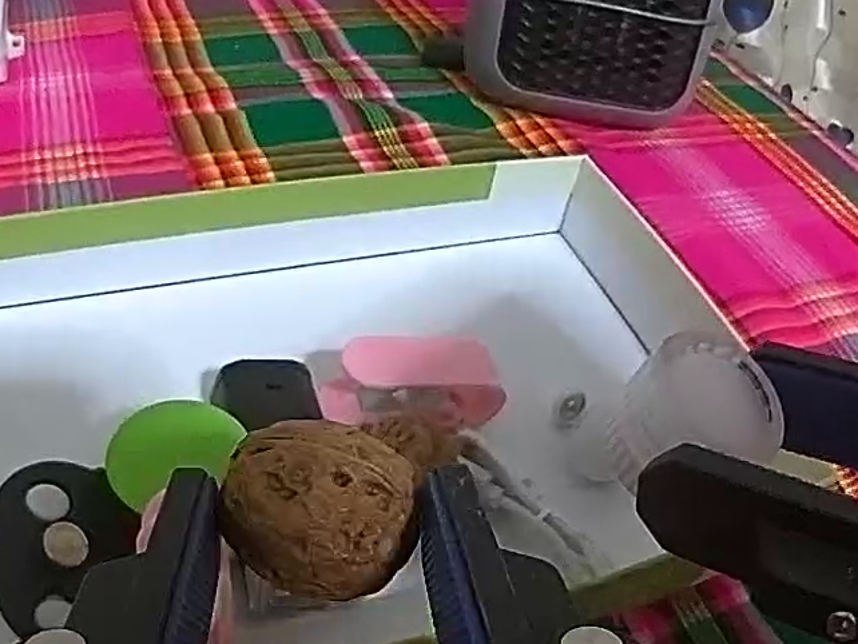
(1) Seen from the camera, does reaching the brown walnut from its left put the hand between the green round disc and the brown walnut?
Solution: yes
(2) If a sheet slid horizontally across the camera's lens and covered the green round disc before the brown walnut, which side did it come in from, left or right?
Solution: left
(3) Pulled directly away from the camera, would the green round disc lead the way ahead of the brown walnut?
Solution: yes
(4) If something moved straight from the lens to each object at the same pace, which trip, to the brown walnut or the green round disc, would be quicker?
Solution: the brown walnut
